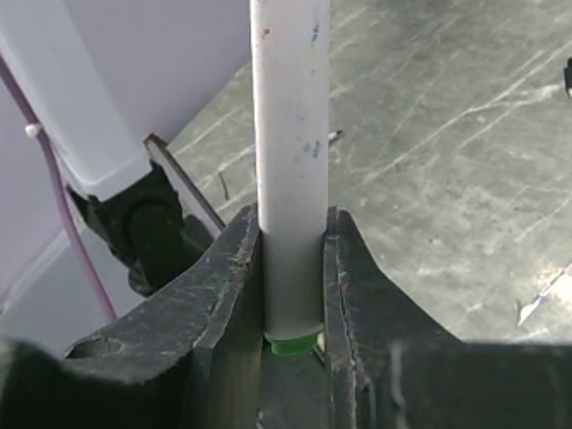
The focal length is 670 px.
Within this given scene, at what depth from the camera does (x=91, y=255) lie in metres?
0.767

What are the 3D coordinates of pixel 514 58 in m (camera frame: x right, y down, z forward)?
(0.191, -0.129, 0.543)

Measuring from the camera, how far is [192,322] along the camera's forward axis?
0.086m

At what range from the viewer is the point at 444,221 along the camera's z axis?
19.76 inches

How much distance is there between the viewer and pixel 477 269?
463mm

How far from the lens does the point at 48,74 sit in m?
0.458

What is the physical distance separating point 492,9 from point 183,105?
0.404 metres

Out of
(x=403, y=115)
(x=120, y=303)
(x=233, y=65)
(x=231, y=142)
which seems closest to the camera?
(x=403, y=115)

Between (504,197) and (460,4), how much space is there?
24.0 cm

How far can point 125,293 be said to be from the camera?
2.269 feet

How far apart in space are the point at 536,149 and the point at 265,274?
404 mm

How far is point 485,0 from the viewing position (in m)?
0.605

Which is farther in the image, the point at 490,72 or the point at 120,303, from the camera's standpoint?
the point at 120,303

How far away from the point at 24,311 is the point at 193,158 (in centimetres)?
26.7

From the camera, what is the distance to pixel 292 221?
4.99 inches

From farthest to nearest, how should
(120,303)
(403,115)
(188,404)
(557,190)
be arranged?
(120,303) → (403,115) → (557,190) → (188,404)

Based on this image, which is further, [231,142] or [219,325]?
[231,142]

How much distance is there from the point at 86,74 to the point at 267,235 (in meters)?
0.385

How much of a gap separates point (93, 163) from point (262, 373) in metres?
0.203

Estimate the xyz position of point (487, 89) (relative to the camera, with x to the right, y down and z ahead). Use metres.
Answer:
(0.168, -0.103, 0.545)

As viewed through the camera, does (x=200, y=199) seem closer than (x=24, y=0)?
No

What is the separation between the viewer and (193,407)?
66 millimetres

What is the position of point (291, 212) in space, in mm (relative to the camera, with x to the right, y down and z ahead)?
(1, 0, 126)
